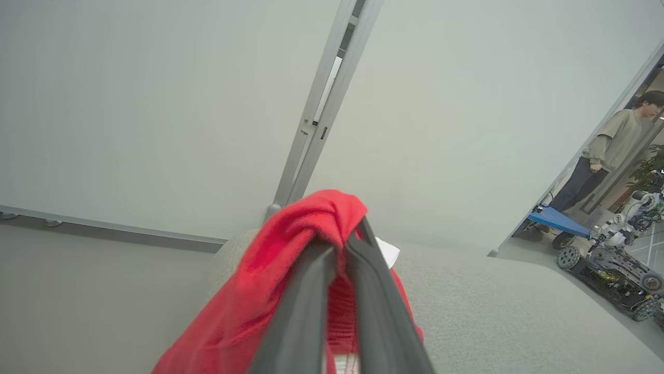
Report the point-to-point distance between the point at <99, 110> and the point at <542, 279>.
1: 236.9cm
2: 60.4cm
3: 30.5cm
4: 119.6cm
4
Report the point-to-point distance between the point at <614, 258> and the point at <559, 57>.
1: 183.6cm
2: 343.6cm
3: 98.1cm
1
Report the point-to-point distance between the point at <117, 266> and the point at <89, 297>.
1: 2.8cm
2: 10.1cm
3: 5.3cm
2
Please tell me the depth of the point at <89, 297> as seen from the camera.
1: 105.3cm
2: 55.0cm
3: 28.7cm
2
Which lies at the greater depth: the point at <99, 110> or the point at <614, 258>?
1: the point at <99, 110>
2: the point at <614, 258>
2
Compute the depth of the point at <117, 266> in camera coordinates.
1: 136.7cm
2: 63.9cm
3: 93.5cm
2
